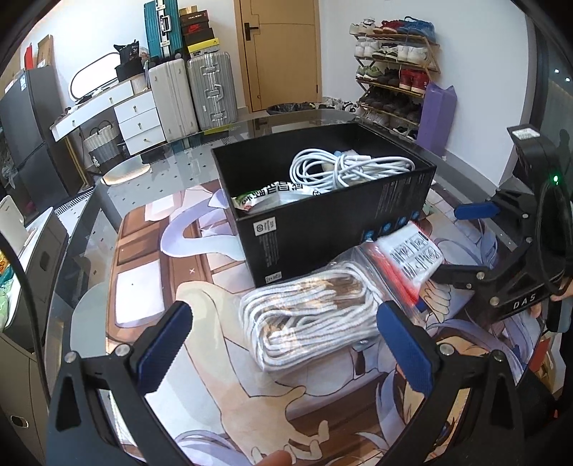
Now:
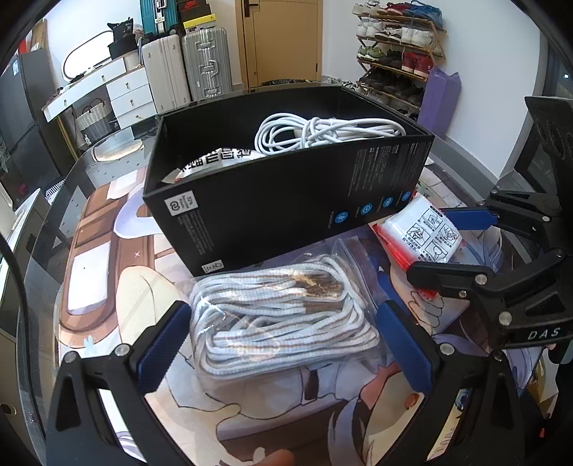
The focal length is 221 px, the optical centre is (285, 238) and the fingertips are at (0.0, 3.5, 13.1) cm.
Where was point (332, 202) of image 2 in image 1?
[364, 223]
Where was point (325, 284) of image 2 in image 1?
[348, 284]
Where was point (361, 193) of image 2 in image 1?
[384, 215]
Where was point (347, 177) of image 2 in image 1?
[375, 205]
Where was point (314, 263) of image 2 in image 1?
[339, 268]
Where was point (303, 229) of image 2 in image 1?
[342, 244]
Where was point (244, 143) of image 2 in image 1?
[282, 174]
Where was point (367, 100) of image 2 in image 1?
[382, 136]
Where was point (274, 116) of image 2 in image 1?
[305, 151]
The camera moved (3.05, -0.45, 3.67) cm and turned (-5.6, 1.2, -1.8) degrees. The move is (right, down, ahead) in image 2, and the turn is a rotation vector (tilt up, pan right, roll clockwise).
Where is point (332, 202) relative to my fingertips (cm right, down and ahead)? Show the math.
Match in image 1: (364, 223)
Lens distortion: too large to triangulate
Estimated depth ~ 12.5 cm
Right of the camera = (x - centre x) * depth / focal length = (332 - 285) * 12.5 / 221 = 2.7 cm
Down from the camera = (y - centre y) * depth / focal length = (202 - 238) * 12.5 / 221 = -2.0 cm
From the fingertips = (right, down, depth) - fingertips = (2.7, -2.0, 12.5) - (0.0, 3.5, 13.1) = (2.7, -5.5, -0.6) cm
Between the fingers? no
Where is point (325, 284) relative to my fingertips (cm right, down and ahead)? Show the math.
Match in image 1: (348, 284)
Lens distortion: too large to triangulate
Estimated depth ~ 11.3 cm
Right of the camera = (x - centre x) * depth / focal length = (325 - 285) * 11.3 / 221 = 2.0 cm
Down from the camera = (y - centre y) * depth / focal length = (284 - 238) * 11.3 / 221 = 2.4 cm
From the fingertips = (right, down, depth) - fingertips = (2.0, 2.4, 11.3) - (0.0, 3.5, 13.1) = (2.0, -1.1, -1.8) cm
Between the fingers? maybe
